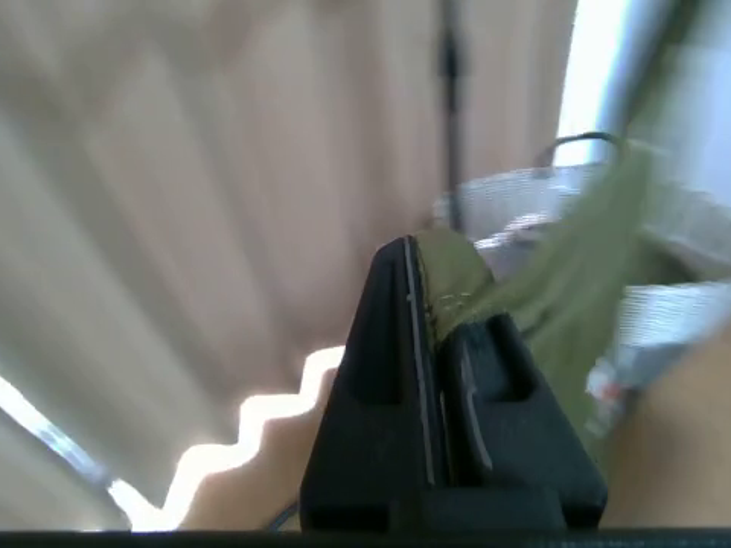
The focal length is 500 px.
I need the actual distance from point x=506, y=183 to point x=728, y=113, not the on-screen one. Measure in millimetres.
about 602mm
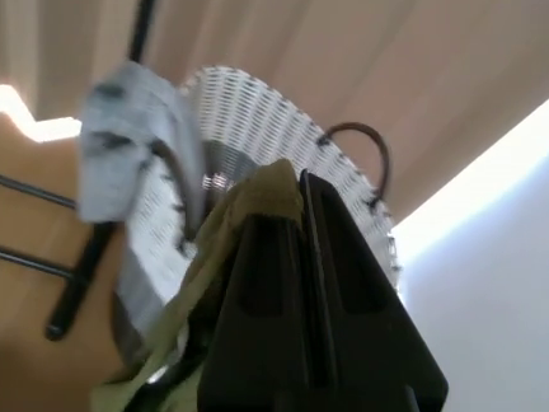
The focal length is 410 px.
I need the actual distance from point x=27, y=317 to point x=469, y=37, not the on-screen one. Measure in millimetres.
about 981mm
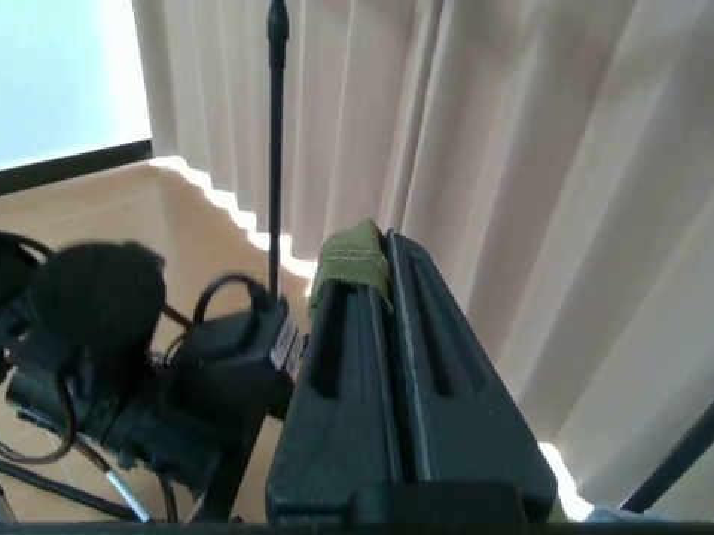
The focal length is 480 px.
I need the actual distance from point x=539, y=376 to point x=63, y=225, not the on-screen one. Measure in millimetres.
about 1467mm
